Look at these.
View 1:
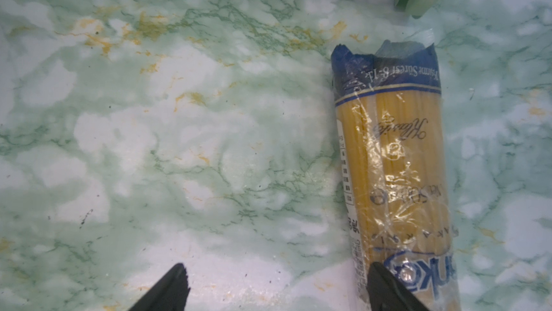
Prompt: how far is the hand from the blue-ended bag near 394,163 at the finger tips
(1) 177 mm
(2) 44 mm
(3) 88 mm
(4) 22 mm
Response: (3)

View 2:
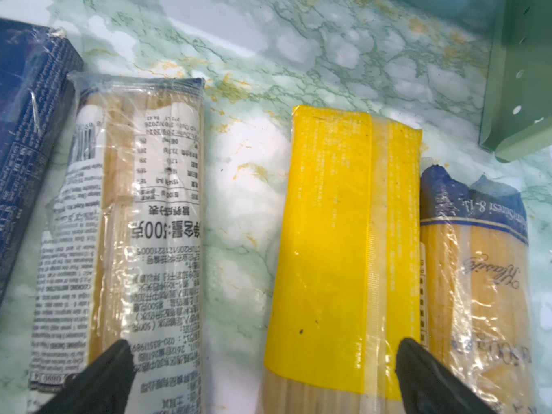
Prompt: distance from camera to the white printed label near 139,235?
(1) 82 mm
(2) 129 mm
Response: (2)

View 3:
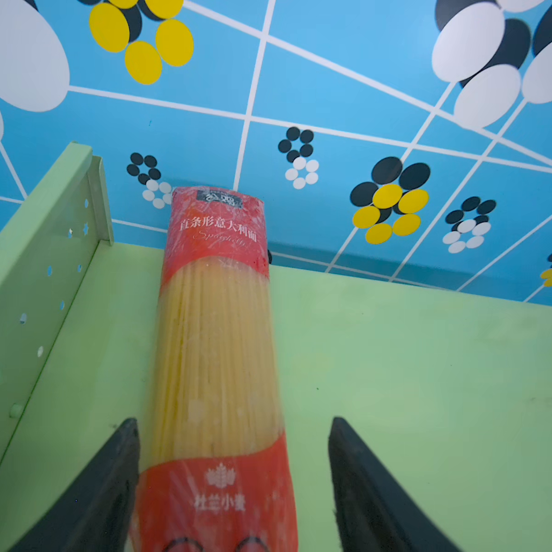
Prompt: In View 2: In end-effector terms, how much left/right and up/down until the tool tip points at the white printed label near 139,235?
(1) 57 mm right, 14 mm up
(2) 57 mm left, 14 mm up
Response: (2)

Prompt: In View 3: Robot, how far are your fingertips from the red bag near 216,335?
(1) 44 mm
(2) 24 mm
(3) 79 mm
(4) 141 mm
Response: (3)

